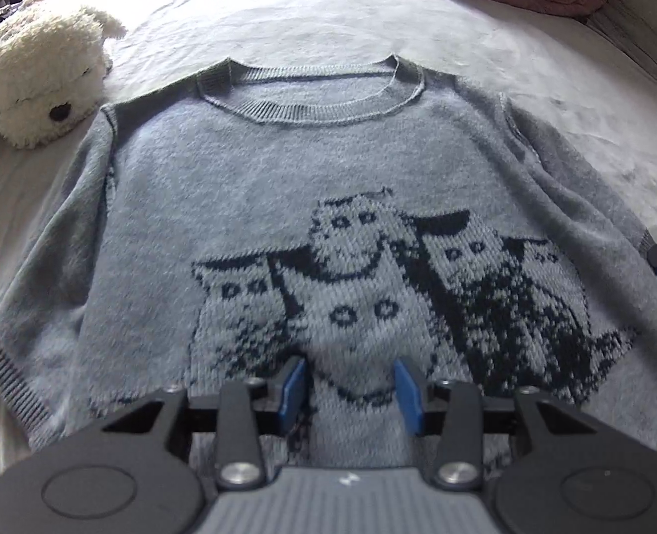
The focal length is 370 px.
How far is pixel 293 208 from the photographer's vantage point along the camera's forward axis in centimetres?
21.9

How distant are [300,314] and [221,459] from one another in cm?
11.7

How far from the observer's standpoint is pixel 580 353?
172mm

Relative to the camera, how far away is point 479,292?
19.0cm

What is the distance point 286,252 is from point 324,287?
0.030 metres

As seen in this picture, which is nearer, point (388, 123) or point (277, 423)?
point (277, 423)

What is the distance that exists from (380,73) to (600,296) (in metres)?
0.269

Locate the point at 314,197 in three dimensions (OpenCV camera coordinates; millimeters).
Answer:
(-9, -42, 224)

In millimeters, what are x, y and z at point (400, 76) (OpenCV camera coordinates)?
(66, -180, 313)

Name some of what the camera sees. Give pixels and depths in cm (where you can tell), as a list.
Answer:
- white bed [303, 16]: 40.8 cm
- grey knitted cat-pattern sweater [264, 166]: 23.9 cm
- white plush dog [31, 80]

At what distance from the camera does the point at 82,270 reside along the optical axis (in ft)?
0.607

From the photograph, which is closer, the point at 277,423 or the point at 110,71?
the point at 277,423

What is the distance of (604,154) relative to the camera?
0.293m

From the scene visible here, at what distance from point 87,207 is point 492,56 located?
463 mm

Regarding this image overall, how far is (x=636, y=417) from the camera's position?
151mm

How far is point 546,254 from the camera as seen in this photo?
0.211 meters

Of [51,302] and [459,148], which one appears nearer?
[51,302]

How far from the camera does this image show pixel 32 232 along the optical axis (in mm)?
200
